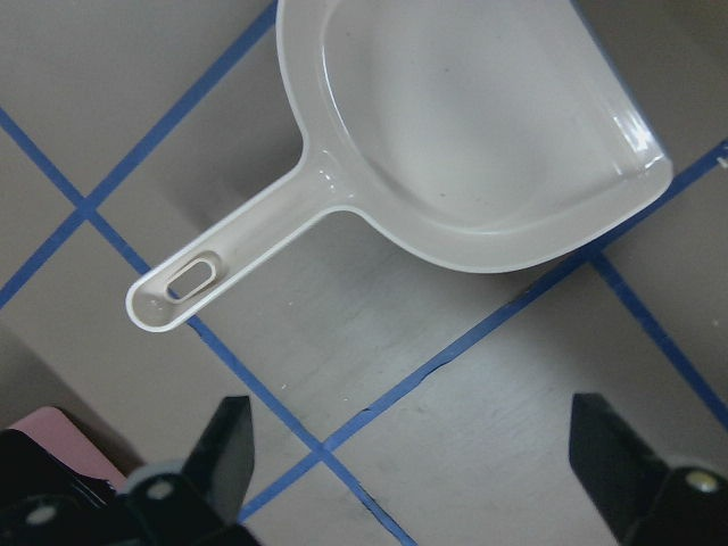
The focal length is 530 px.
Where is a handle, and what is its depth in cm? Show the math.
Position in the image: (241, 241)
Edges: (132, 320), (328, 181)
Size in pixels = sqrt((328 - 132)**2 + (320 - 181)**2) = 240 px
Actual size ~ 12.8 cm
Distance = focal length * actual size / size in pixels = 530 * 12.8 / 240 = 28.3 cm
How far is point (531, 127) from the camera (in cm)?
32.9
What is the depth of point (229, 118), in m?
0.343
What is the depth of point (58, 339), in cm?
39.5
